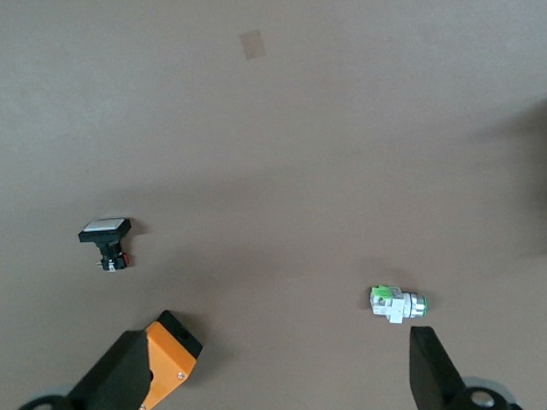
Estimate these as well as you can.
Tell me the along-axis distance from the gripper's tips to the white cap.
(A) 5.8 inches (B) 8.9 inches (C) 3.8 inches (D) 13.5 inches

(D)

For the white-green switch, what's the left/right correction for the gripper?
(A) right 4.4 inches (B) left 4.4 inches

(A)

Along the approach vector, what's the offset from the TCP to the white-green switch?
(A) 23.8 inches (B) 7.2 inches (C) 4.0 inches (D) 13.1 inches

(D)

How far do the fingertips need to slide left or right to match up with the white cap?
(A) left 8.8 inches (B) right 8.8 inches

(A)

